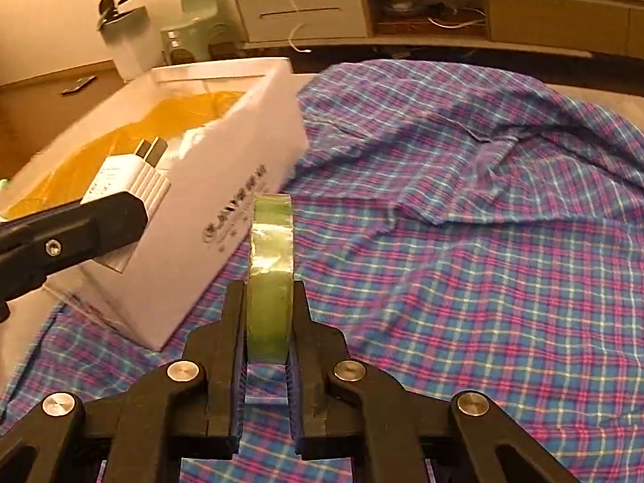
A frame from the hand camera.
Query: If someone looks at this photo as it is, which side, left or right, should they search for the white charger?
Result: Left
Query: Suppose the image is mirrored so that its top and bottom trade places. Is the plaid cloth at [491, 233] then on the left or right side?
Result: Right
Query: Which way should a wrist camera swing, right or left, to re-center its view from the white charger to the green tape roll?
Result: Right
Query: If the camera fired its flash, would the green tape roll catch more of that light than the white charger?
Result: Yes
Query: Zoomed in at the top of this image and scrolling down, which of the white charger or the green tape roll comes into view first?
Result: The white charger
